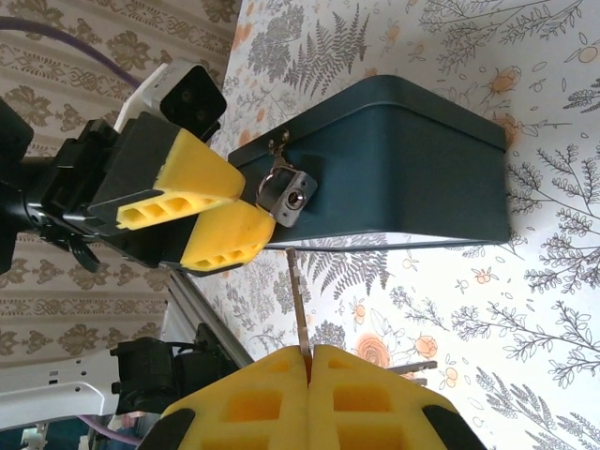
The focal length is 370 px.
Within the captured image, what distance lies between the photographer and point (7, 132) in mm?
212

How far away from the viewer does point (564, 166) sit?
21.6 centimetres

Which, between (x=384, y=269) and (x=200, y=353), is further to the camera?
(x=200, y=353)

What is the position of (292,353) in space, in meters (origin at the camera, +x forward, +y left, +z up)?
(0.084, 0.002, -0.030)

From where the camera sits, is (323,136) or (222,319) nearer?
(323,136)

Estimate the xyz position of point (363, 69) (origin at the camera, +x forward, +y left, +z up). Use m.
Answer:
(0.370, -0.061, 0.157)

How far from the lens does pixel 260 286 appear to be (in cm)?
48.5

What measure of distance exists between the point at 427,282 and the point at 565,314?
0.09 m

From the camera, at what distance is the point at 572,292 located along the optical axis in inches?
8.11

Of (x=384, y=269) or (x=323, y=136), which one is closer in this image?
(x=323, y=136)

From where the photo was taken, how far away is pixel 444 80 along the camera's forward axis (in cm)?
29.1

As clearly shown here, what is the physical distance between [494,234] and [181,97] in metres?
0.21

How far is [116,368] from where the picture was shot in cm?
43.8

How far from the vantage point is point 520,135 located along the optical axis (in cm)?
23.9

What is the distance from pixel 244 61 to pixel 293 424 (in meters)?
0.64

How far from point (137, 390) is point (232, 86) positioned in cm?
49.3

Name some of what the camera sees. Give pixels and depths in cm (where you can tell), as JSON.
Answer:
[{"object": "padlock", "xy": [286, 199], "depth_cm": 19.5}, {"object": "key", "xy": [296, 300]}]

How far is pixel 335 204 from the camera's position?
181 millimetres
